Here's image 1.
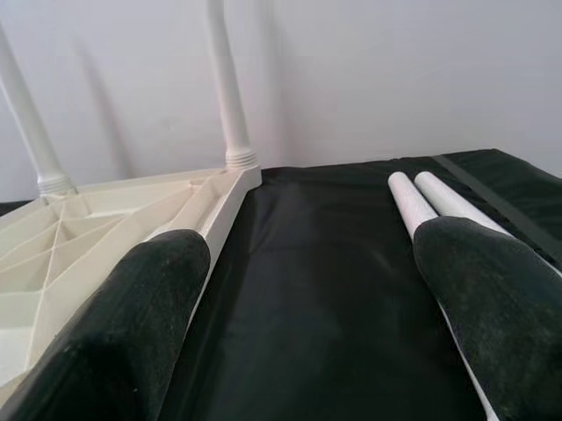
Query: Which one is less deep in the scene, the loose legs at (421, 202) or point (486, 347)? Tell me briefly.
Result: Point (486, 347) is the nearer one.
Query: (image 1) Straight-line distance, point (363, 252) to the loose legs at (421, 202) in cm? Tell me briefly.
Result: Roughly 7.4 cm in a straight line.
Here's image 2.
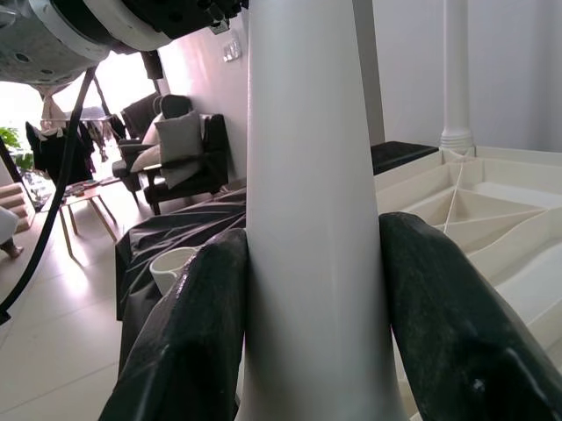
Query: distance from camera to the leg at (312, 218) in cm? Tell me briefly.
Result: It's 8.1 cm away.
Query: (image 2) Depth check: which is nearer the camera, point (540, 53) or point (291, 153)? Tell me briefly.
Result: That would be point (291, 153).
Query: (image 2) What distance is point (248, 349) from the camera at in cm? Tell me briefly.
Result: Looks like 8.3 cm.
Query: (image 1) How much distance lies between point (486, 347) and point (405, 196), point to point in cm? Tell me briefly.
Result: Estimated: 29.6 cm.
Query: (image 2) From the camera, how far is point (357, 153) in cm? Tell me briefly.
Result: I'd estimate 8.8 cm.
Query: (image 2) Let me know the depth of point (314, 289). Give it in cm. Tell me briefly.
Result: Point (314, 289) sits about 7.6 cm away.
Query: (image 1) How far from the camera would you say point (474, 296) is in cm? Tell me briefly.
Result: Estimated at 7.3 cm.
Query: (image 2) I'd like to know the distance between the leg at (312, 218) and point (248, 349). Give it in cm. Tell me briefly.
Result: Just about 3.5 cm.
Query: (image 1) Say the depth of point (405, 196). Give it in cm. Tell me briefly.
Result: Depth: 35.2 cm.
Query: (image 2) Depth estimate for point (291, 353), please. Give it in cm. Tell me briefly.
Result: About 7.6 cm.
